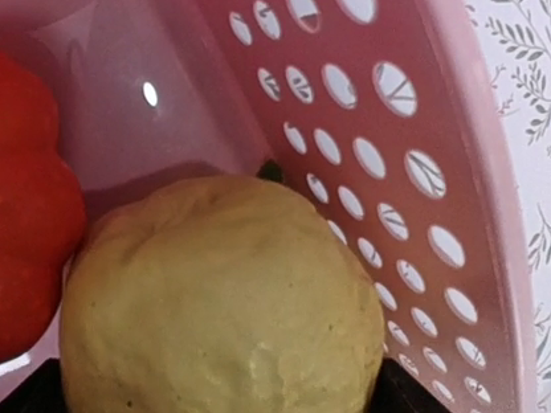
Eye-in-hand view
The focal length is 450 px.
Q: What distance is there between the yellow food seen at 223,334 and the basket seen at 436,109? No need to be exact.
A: 5 cm
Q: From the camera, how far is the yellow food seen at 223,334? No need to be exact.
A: 7 cm
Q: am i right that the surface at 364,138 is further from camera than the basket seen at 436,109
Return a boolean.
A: true
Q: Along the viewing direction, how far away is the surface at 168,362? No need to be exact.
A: 7 cm
